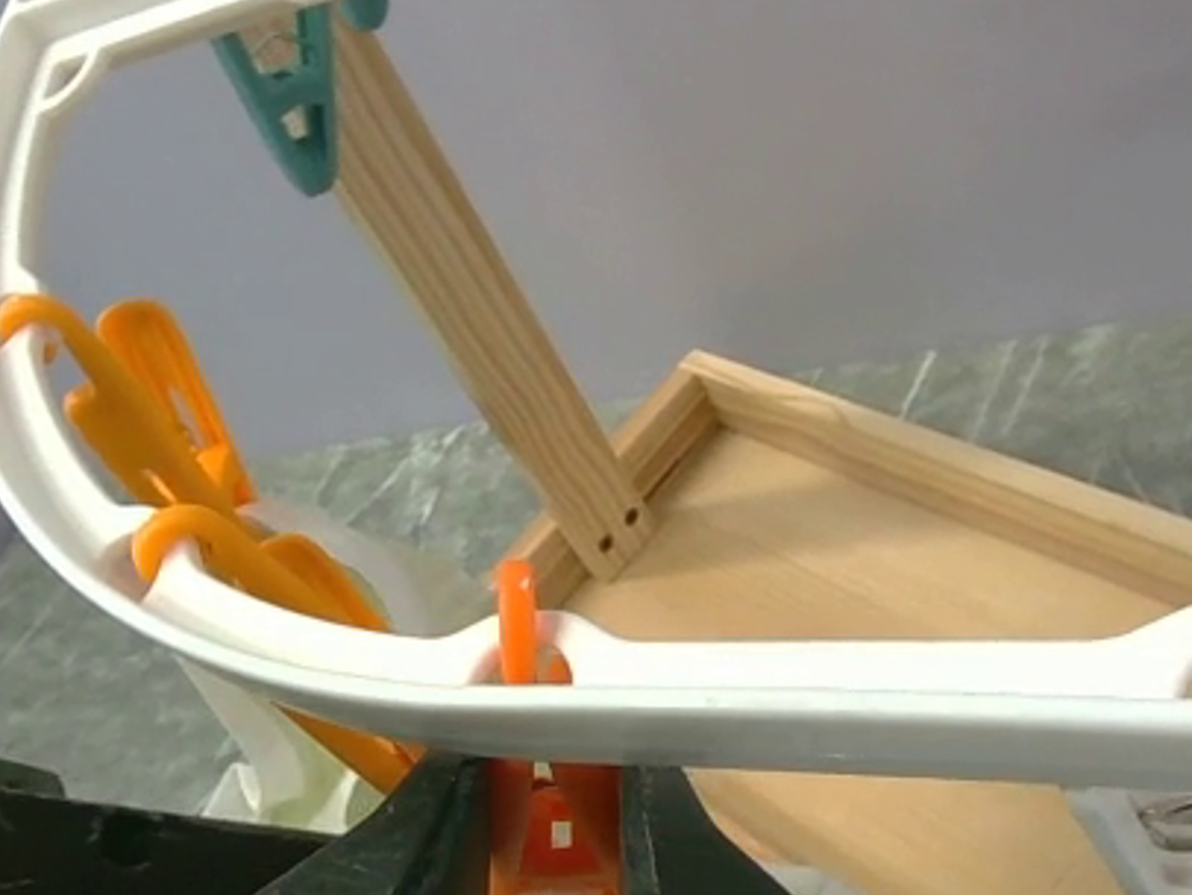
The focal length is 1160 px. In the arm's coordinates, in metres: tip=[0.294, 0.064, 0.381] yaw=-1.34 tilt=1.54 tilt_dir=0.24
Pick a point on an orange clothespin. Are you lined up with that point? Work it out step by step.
Orange clothespin: pixel (559, 811)
Spot straight below the gripper: (556, 749)
Error right in the picture ≈ -0.002 m
Error up in the picture ≈ -0.007 m
Picture right, in the arm's axes = (cos(yaw), sin(yaw)) = (cos(-1.34), sin(-1.34)) = (0.229, -0.973)
Picture up, in the arm's axes = (-sin(yaw), cos(yaw)) = (0.973, 0.229)
Move = error right * picture right + error up * picture up = -0.002 * (0.229, -0.973) + (-0.007) * (0.973, 0.229) = (-0.007, 0.000) m
Target = tip + move = (0.294, 0.064) + (-0.007, 0.000) = (0.287, 0.064) m
Length of the move = sqrt((-0.007)^2 + 0.000^2) = 0.007 m
Lined up (within 0.02 m)? 0.007 < 0.02, so yes
